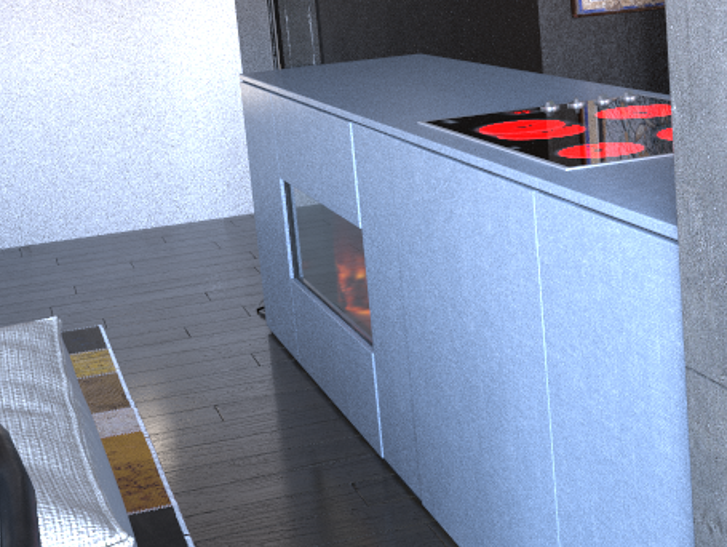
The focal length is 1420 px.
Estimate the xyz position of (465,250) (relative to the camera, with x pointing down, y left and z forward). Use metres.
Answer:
(-0.04, -0.18, 2.52)

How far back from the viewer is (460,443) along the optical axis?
274 cm

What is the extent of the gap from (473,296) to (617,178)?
0.52 meters

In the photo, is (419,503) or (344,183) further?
(344,183)

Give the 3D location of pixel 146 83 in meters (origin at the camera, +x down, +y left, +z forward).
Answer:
(-0.87, 0.99, 6.52)

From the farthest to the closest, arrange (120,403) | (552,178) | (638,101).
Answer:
(120,403) > (638,101) > (552,178)

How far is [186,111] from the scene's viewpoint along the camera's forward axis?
659 cm

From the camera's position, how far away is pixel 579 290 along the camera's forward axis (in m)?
2.04

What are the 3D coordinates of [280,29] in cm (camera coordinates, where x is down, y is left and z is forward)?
(-81, 27, 467)

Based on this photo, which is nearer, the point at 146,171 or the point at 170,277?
the point at 170,277

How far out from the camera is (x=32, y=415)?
74.0 inches

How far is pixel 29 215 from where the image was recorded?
21.3 feet

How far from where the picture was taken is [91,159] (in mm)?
6520

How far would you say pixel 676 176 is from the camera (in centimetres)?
166

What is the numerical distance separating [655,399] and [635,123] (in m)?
0.86

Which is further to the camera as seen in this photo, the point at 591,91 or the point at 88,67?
the point at 88,67

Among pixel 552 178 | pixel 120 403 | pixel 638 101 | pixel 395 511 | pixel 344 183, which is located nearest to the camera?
pixel 552 178

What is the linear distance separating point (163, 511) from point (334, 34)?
8153mm

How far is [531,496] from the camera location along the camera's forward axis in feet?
7.83

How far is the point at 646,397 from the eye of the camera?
1875 mm

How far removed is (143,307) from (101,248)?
3.98 feet

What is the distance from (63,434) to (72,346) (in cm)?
291

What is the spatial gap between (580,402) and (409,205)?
0.83 metres
